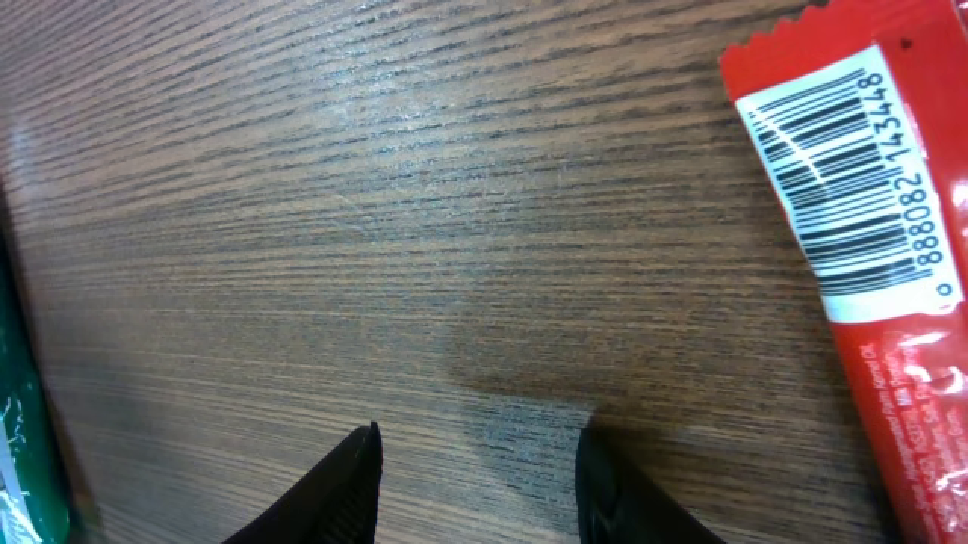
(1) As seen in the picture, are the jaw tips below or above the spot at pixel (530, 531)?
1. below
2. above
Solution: 2
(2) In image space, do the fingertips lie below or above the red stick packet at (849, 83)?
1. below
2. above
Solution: 1
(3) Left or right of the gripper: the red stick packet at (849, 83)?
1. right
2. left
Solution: 1
